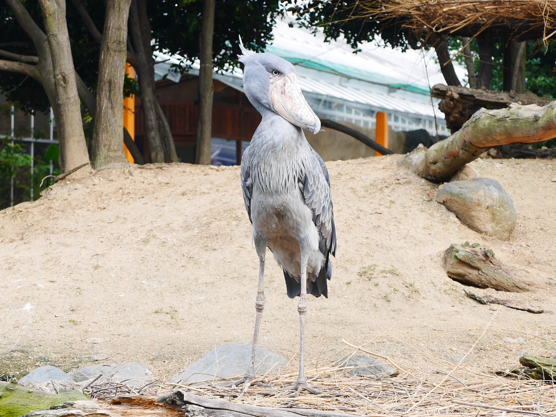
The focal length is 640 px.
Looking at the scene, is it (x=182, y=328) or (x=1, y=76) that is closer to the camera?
(x=182, y=328)

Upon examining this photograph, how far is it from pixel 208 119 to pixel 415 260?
522 cm

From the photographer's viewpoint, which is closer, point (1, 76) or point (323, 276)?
point (323, 276)

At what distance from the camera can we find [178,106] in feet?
56.5

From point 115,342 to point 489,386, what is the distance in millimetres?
2808

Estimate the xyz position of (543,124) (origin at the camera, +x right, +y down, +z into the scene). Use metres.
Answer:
(2.26, -0.72, 5.32)

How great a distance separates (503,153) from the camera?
951 cm

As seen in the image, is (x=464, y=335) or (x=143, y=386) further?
(x=464, y=335)

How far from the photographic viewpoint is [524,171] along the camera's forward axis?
8.23 m

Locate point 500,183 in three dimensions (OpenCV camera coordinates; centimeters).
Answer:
(280, -32, 791)

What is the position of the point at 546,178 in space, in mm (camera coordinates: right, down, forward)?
(3443, -379, 8030)

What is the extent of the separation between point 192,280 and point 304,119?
3.24 m

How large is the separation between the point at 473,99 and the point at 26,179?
12437 millimetres

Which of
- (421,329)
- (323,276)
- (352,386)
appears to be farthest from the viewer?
(421,329)

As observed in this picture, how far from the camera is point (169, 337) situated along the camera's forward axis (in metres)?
4.91

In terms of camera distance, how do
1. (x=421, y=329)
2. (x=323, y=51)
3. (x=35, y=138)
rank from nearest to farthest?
(x=421, y=329) → (x=35, y=138) → (x=323, y=51)

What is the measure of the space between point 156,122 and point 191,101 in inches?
282

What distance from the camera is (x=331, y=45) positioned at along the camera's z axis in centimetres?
2131

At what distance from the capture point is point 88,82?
1236 centimetres

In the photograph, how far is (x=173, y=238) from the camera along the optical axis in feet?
22.8

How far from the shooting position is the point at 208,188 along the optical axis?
8.17 meters

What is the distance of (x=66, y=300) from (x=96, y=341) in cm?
107

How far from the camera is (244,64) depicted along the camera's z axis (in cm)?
346
